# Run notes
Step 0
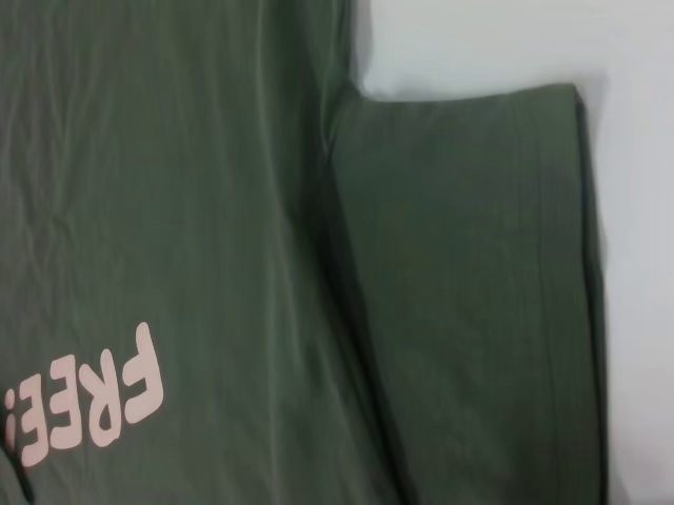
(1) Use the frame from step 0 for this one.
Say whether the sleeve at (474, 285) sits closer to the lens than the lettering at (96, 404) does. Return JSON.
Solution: {"value": true}
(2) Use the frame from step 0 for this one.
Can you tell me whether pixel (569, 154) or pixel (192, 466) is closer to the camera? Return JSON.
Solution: {"value": "pixel (569, 154)"}
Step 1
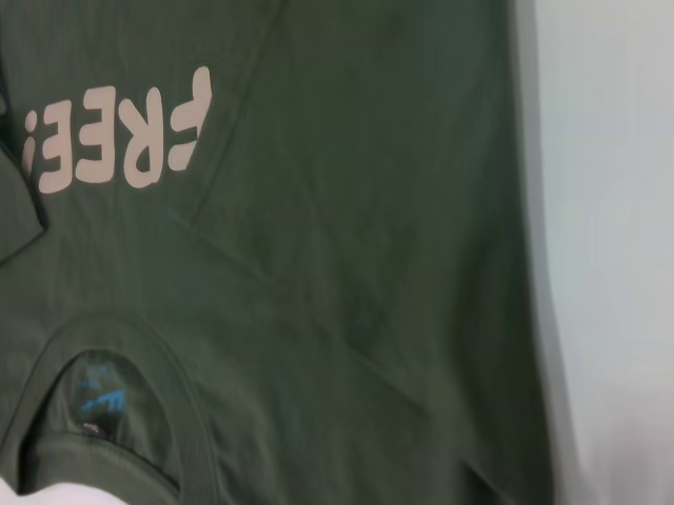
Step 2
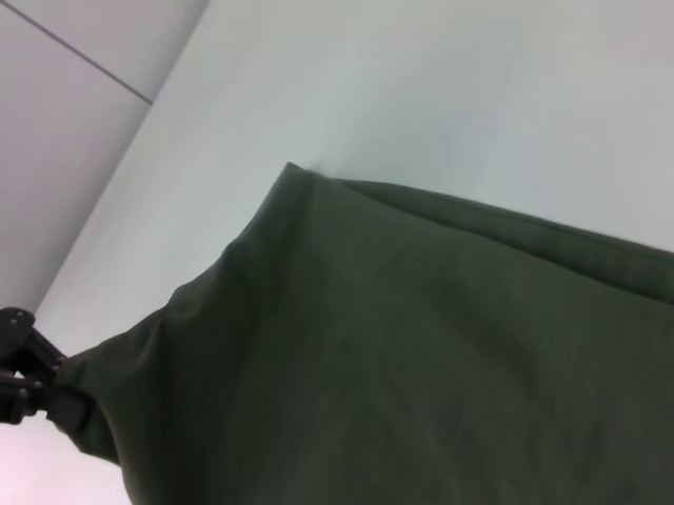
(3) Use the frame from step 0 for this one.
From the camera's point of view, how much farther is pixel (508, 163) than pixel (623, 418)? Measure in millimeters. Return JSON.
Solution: {"value_mm": 28}
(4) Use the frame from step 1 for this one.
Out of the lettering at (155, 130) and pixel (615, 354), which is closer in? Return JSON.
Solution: {"value": "pixel (615, 354)"}
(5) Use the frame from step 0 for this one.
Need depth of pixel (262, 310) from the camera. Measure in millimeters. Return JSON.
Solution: {"value_mm": 279}
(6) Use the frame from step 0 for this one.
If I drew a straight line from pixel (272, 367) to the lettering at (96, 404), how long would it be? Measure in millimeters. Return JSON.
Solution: {"value_mm": 141}
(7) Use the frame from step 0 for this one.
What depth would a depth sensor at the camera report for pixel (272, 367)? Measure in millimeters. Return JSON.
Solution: {"value_mm": 271}
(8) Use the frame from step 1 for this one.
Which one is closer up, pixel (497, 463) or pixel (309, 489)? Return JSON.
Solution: {"value": "pixel (497, 463)"}
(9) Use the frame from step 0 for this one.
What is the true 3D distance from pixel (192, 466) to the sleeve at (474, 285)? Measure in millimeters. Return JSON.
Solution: {"value_mm": 167}
